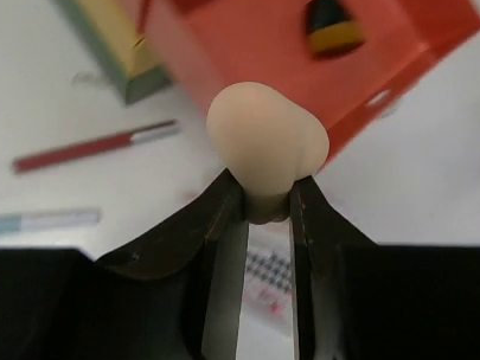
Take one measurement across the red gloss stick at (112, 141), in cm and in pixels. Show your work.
True size ≈ 13.5 cm
Edge pixels: (13, 167), (178, 125)
Apparent size = √((178 - 13)² + (167 - 125)²) = 170 px
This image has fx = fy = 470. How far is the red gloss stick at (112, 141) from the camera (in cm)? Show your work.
Depth = focal length × true size / apparent size = 470 × 13.5 / 170 = 37.3 cm
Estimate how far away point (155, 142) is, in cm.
41.1
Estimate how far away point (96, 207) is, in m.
0.380
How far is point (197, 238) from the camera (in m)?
0.086
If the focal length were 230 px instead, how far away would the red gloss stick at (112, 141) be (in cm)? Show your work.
Depth = focal length × true size / apparent size = 230 × 13.5 / 170 = 18.3 cm
